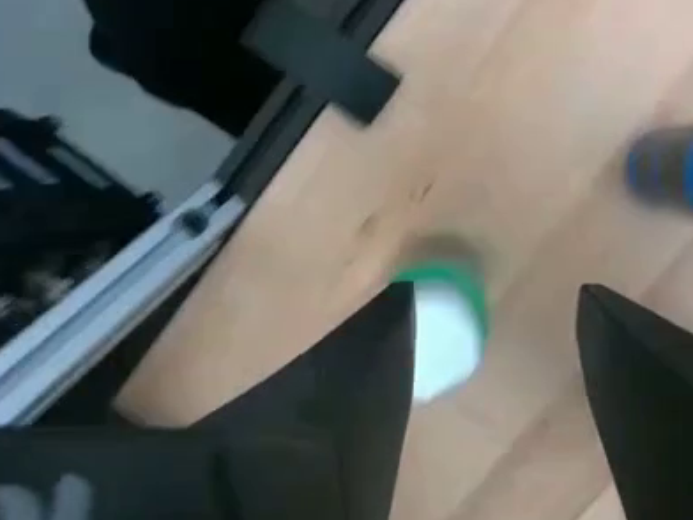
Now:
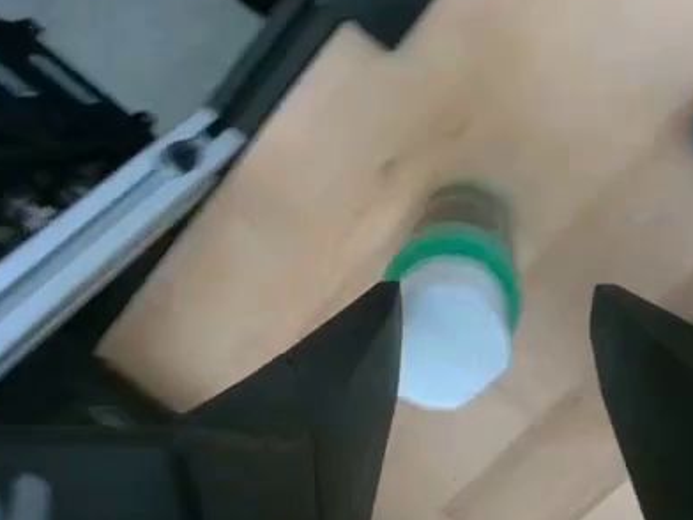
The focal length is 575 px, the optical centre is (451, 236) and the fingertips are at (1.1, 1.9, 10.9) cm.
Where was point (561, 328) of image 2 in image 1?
[528, 357]
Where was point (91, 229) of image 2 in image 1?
[114, 288]
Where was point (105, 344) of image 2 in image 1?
[125, 390]
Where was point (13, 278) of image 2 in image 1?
[45, 335]
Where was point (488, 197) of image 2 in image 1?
[457, 245]
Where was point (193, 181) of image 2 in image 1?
[202, 243]
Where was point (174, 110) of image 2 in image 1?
[175, 190]
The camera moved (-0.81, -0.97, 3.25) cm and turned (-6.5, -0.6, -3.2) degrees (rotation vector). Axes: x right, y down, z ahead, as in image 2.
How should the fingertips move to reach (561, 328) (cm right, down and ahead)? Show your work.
In image 1: (528, 357)
Lens distortion: small
With the camera's turn undone = (528, 357) rotated by (6.5, 0.6, 3.2) degrees = (528, 295)
Shift in x = 528 - 561 = -33 px
Pixels from centre = 528 - 451 = 77 px
Depth = (focal length · move right - pixels from centre · move ahead) / shift = (575 · (-0.81) - 77 · 3.25) / (-33) = (-465.75 - 250.25) / (-33) = -716 / (-33) = 21.7 cm
Right of the camera = (x - centre x) · depth / focal length = (561 - 451) · 21.7 / 575 = 4.2 cm
Down from the camera = (y - centre y) · depth / focal length = (328 - 236) · 21.7 / 575 = 3.5 cm
Offset = (right, down, depth) - fingertips = (4.2, 3.5, 21.7) - (1.1, 1.9, 10.9) = (3.1, 1.6, 10.8) cm
If I closed now, would that point be between the fingertips? no
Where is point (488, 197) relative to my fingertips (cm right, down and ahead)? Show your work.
In image 1: (457, 245)
Lens distortion: small
With the camera's turn undone = (457, 245) rotated by (6.5, 0.6, 3.2) degrees = (464, 180)
Shift in x = 464 - 488 = -24 px
Pixels from centre = 464 - 451 = 13 px
Depth = (focal length · move right - pixels from centre · move ahead) / shift = (575 · (-0.81) - 13 · 3.25) / (-24) = (-465.75 - 42.25) / (-24) = -508 / (-24) = 21.2 cm
Right of the camera = (x - centre x) · depth / focal length = (488 - 451) · 21.2 / 575 = 1.4 cm
Down from the camera = (y - centre y) · depth / focal length = (197 - 236) · 21.2 / 575 = -1.4 cm
Offset = (right, down, depth) - fingertips = (1.4, -1.4, 21.2) - (1.1, 1.9, 10.9) = (0.3, -3.3, 10.3) cm
If I closed now, would that point be between the fingertips? no
